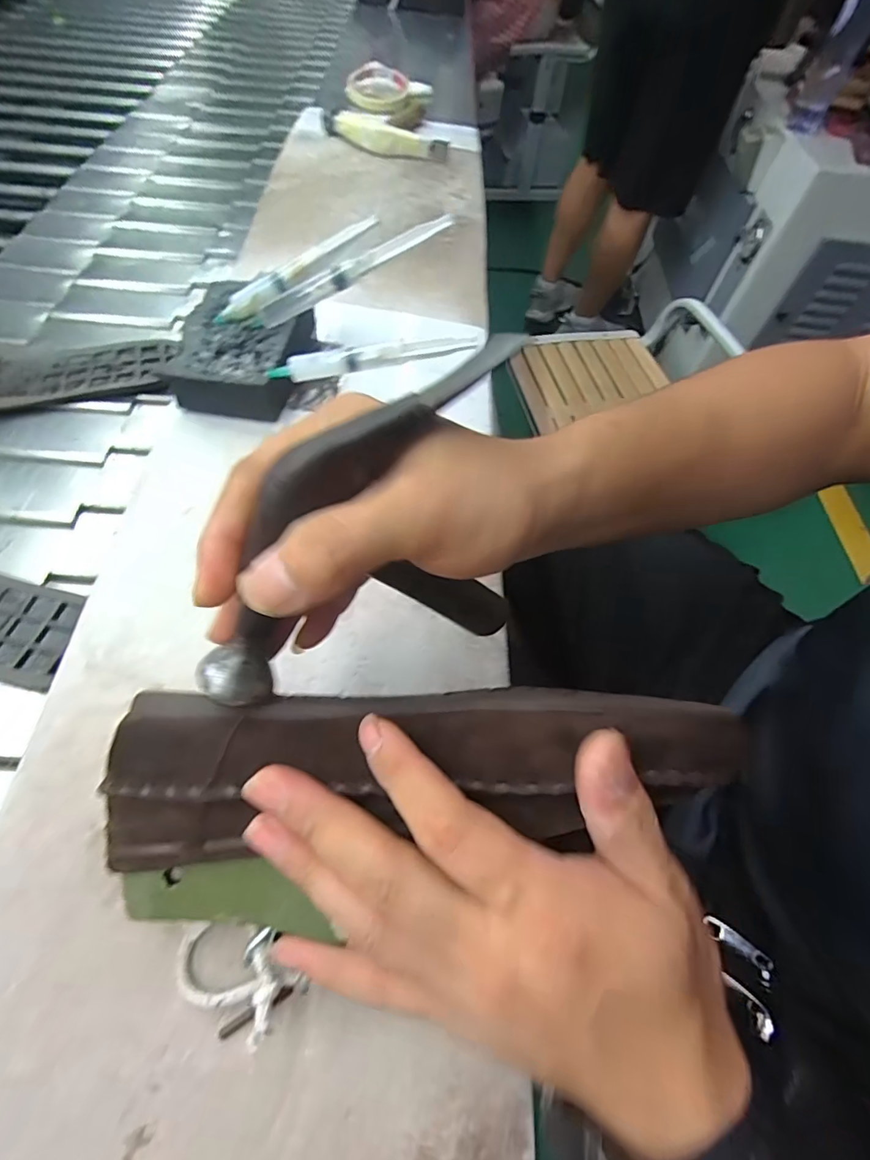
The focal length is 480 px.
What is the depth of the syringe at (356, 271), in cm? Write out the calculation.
Edge pixels: (256, 322), (455, 217)
Real span ≈ 16.9 cm
Span in pixels = √((455 - 256)² + (322 - 217)²) = 225 px
Depth = focal length · real span / span in pixels = 480 · 16.9 / 225 = 36.1 cm
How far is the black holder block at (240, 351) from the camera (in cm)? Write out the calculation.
Edge pixels: (243, 282), (188, 411)
Real span ≈ 11.1 cm
Span in pixels = √((243 - 188)² + (411 - 282)²) = 140 px
Depth = focal length · real span / span in pixels = 480 · 11.1 / 140 = 38.1 cm
